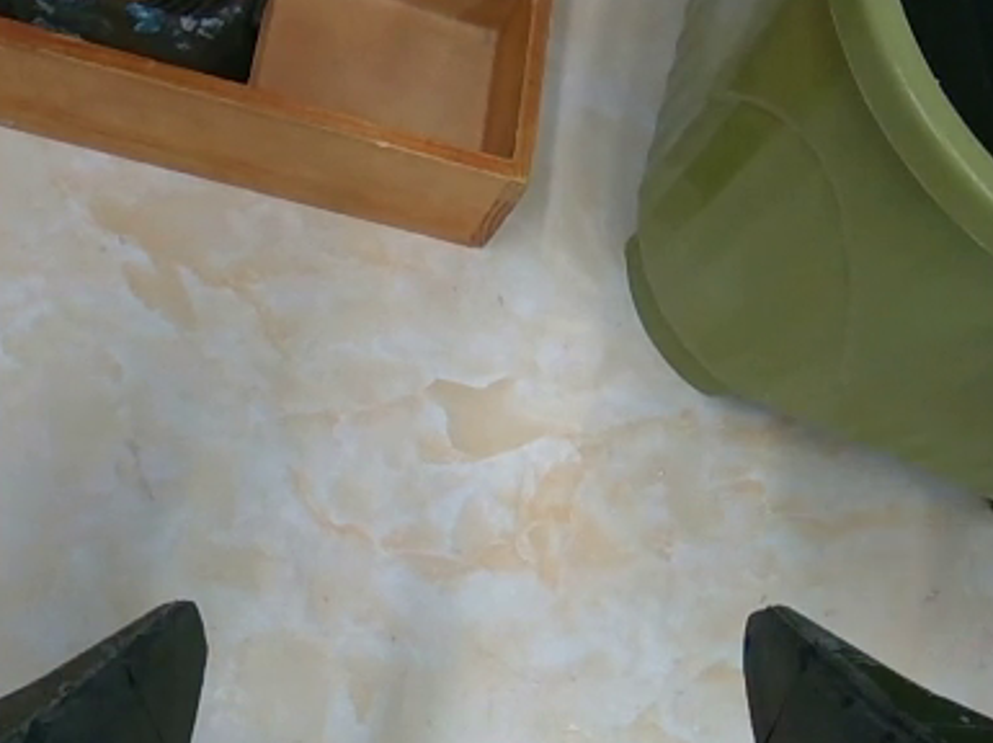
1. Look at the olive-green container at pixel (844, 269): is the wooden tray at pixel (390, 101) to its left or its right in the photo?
Left.
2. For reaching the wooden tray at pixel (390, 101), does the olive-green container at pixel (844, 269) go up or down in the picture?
Up.
